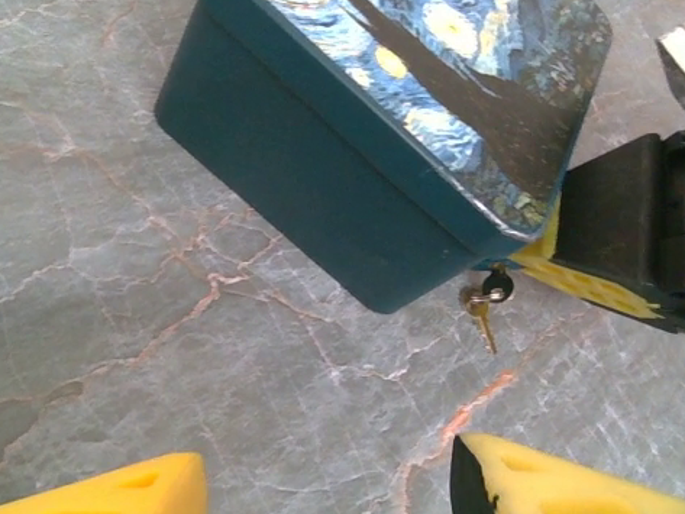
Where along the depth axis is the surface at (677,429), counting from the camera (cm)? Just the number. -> 29.0
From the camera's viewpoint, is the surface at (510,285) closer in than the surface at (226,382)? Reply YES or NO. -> NO
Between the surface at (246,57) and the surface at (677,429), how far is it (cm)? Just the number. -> 27.3
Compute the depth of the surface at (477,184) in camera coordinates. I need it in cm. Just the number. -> 16.7
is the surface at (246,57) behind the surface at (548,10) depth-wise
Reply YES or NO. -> NO
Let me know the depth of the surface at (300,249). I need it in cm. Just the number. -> 21.8
